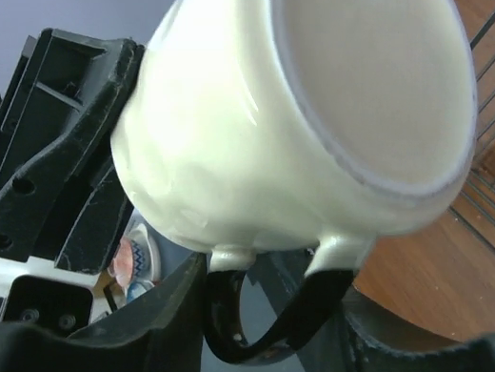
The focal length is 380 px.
<question>What is the separation between the fingertips and the dark handle at pixel (256,352)? In millimeters, please.</question>
<answer>52</answer>
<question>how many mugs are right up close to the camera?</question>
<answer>there is one mug up close.</answer>
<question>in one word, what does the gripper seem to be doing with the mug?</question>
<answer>holding</answer>
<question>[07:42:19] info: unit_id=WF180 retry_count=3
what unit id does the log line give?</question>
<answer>WF180</answer>
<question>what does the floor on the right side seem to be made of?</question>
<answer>brown wood</answer>
